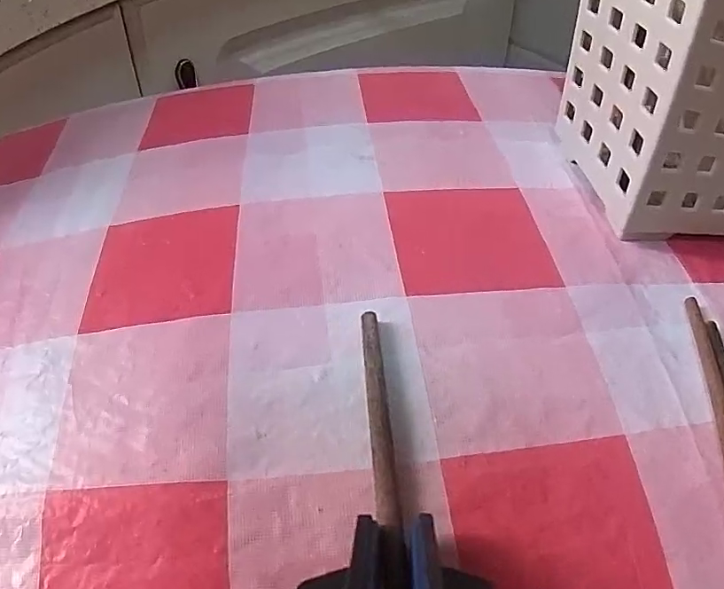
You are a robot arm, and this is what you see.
Compare the depth of the surface at (129,11) and the surface at (477,557). Which is farther? Answer in a sentence.
Of the surface at (129,11) and the surface at (477,557), the one with the larger depth is the surface at (129,11).
What's the depth to the surface at (337,457)? Answer in a sentence.
The picture puts the surface at (337,457) at a depth of 5.5 inches.
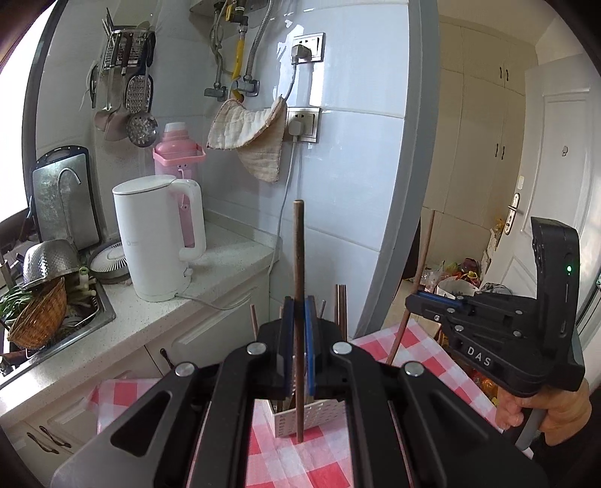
Compare the depth of the surface at (231,250) and the surface at (339,211). Which is farther? Answer in a sentence.
Of the surface at (231,250) and the surface at (339,211), the one with the larger depth is the surface at (231,250).
What's the depth to the surface at (495,193)? Answer in a sentence.
The picture puts the surface at (495,193) at a depth of 61.0 inches.
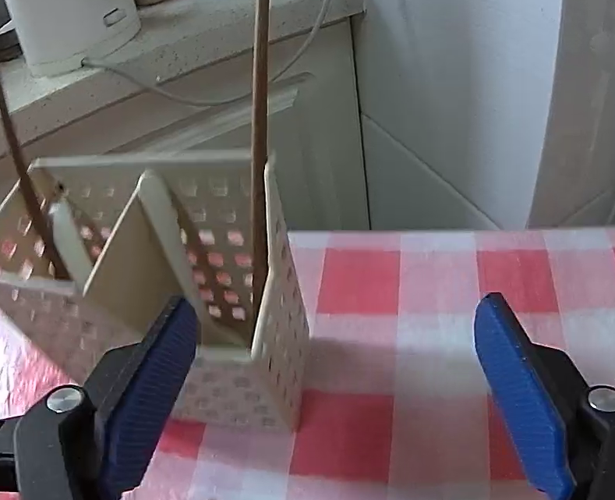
What's the depth to the surface at (277,255)? Answer in a sentence.
The picture puts the surface at (277,255) at a depth of 9.0 inches.
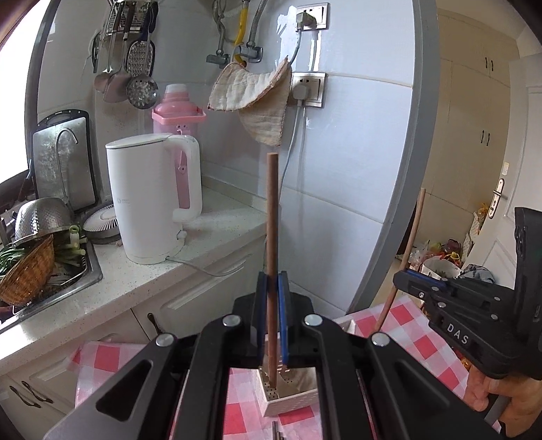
What's the depth to the surface at (253,322)? Answer in a sentence.
The picture puts the surface at (253,322) at a depth of 3.2 inches.
